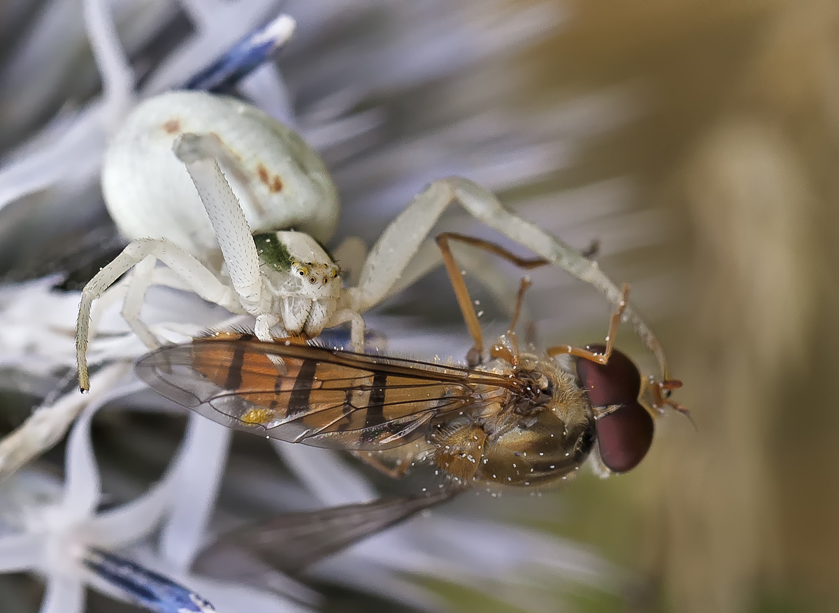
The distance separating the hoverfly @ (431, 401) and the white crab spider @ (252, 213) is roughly 0.006 m.
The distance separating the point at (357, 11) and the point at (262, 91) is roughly 0.003 m.
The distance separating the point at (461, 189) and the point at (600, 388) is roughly 0.005 m.
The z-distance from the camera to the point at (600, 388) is 0.025 m.
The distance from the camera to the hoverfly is 0.023 m.
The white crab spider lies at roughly 0.026 m from the camera.
